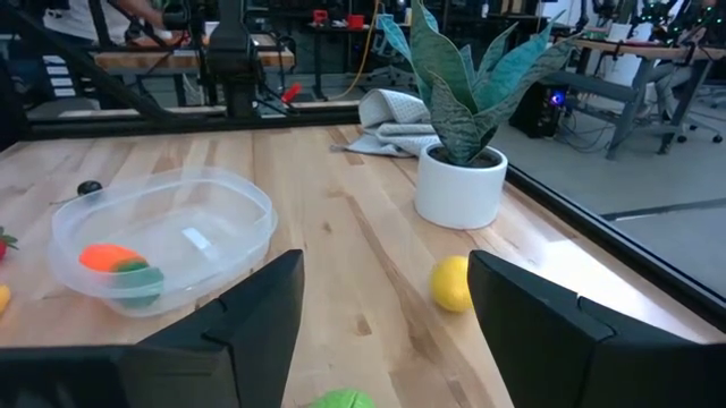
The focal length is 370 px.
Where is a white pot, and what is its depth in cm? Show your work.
Location: (457, 190)
Edges: (417, 182), (501, 191)
Apparent span = √((501 − 417)² + (191 − 182)²) = 84 px
Real span ≈ 9.3 cm
Distance = focal length × real span ÷ apparent span = 370 × 9.3 ÷ 84 = 41.0 cm
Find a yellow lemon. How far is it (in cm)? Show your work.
Location: (449, 287)
Edges: (447, 258), (452, 311)
Apparent span = √((452 − 447)² + (311 − 258)²) = 53 px
Real span ≈ 4.2 cm
Distance = focal length × real span ÷ apparent span = 370 × 4.2 ÷ 53 = 29.3 cm
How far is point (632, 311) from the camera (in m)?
0.312
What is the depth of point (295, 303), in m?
0.094
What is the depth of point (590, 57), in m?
3.296
